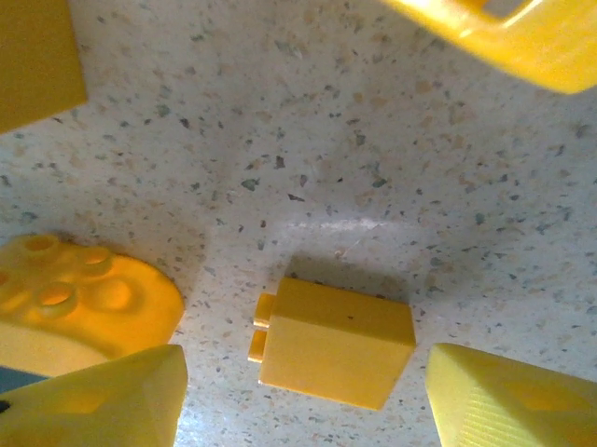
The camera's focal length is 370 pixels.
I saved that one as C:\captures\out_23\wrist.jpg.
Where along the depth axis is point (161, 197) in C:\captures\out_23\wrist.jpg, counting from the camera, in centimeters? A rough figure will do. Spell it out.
Ten centimetres

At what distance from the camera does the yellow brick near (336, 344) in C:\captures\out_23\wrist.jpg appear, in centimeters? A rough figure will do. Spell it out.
Ten centimetres

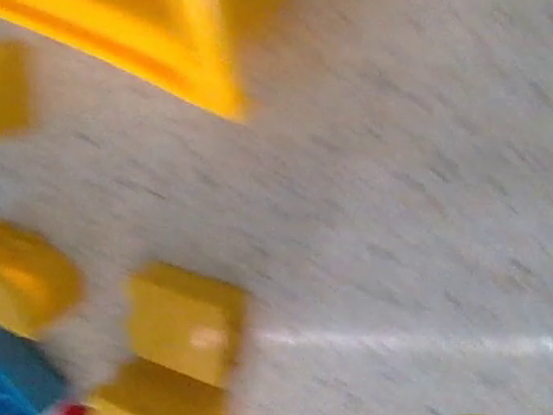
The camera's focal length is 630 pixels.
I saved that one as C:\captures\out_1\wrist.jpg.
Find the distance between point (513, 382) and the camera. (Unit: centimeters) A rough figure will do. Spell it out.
Nineteen centimetres

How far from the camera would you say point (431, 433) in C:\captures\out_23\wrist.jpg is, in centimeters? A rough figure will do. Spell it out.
Fourteen centimetres

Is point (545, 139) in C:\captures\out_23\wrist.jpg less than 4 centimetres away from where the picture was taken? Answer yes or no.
No

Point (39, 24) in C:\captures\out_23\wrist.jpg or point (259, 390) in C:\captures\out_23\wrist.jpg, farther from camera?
Point (259, 390) in C:\captures\out_23\wrist.jpg

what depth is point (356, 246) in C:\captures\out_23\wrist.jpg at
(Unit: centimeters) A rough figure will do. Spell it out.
Ten centimetres

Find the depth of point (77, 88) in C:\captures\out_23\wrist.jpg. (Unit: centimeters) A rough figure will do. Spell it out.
Eight centimetres

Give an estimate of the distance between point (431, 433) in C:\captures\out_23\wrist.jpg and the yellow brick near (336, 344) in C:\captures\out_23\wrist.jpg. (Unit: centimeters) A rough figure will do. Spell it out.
Seven centimetres

